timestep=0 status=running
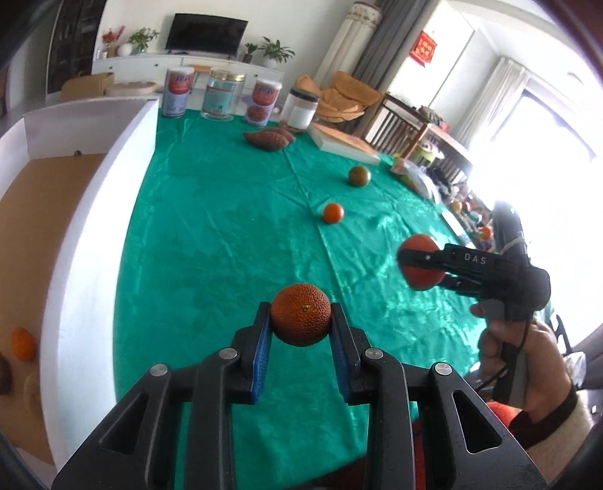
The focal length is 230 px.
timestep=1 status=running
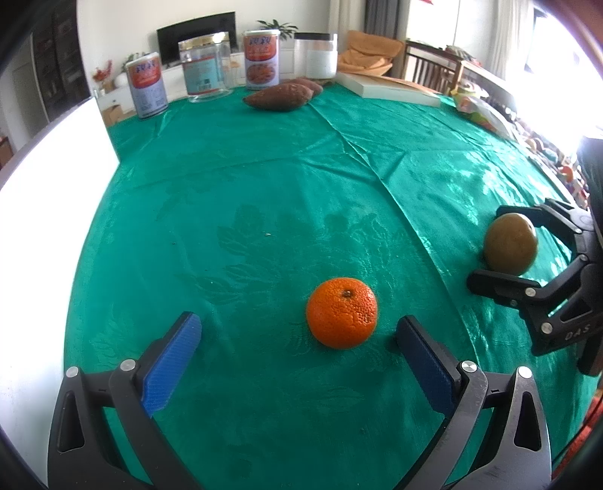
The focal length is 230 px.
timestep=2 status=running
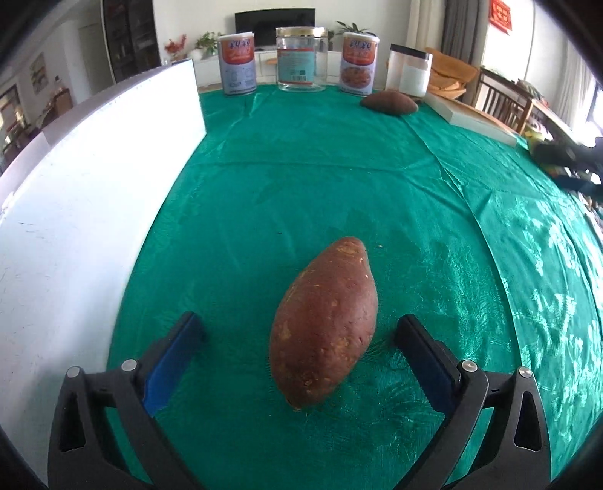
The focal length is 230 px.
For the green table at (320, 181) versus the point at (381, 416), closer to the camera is the point at (381, 416).
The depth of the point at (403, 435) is 77 millimetres.
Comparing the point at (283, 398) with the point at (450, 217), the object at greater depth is the point at (450, 217).
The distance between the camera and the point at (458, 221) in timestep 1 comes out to 162 millimetres.
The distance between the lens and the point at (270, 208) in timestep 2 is 163 millimetres.
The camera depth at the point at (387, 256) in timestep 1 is 140 millimetres.
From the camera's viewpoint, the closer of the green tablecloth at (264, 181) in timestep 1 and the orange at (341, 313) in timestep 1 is the orange.
